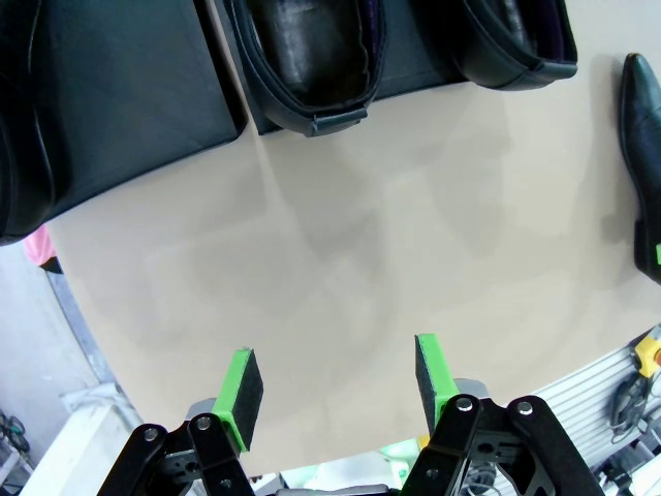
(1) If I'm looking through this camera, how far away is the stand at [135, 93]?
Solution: 21.6 centimetres
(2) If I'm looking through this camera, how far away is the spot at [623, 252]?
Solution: 36.4 centimetres
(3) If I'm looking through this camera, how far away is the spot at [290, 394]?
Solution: 37.9 centimetres
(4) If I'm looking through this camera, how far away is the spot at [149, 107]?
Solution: 22.3 centimetres
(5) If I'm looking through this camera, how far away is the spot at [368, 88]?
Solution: 15.5 centimetres
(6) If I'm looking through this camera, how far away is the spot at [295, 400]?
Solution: 38.1 centimetres
